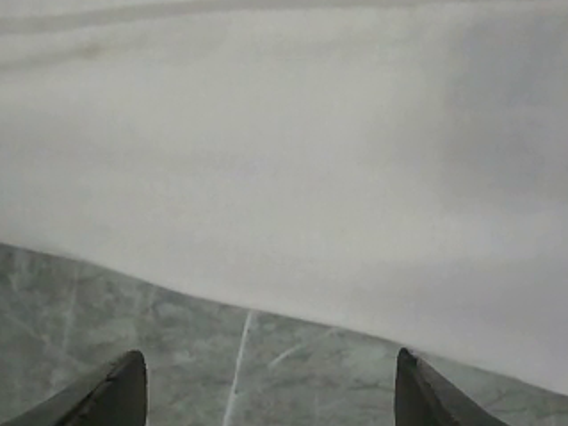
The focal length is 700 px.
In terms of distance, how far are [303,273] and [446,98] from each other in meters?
0.077

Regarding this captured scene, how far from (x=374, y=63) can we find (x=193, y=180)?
7.7cm

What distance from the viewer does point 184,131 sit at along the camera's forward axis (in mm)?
249

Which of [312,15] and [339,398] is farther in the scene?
[339,398]

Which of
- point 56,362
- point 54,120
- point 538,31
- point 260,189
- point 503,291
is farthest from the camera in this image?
point 56,362

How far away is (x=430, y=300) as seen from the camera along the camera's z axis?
0.760ft

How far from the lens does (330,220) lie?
0.237 meters

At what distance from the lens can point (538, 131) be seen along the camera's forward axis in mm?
206

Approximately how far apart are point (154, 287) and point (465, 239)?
122 mm

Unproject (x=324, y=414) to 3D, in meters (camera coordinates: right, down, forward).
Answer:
(0.016, 0.076, 0.260)

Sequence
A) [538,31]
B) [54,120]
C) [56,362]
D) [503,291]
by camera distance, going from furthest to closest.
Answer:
[56,362]
[54,120]
[503,291]
[538,31]

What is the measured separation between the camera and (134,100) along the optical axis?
0.828 feet

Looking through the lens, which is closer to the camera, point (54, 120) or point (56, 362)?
point (54, 120)

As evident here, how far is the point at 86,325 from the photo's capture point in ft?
0.957

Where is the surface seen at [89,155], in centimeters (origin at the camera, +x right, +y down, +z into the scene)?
(-7.3, -2.1, 26.7)

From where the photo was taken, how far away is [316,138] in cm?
23.2

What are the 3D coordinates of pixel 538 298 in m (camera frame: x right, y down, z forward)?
(0.080, 0.027, 0.218)

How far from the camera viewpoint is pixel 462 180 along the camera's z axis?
8.58 inches

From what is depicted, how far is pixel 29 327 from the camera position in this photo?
0.304 m

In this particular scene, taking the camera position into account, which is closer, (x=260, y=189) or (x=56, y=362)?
(x=260, y=189)

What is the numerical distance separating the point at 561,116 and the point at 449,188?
0.125 ft

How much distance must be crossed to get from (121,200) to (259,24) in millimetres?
86

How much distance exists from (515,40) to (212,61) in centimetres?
9.6
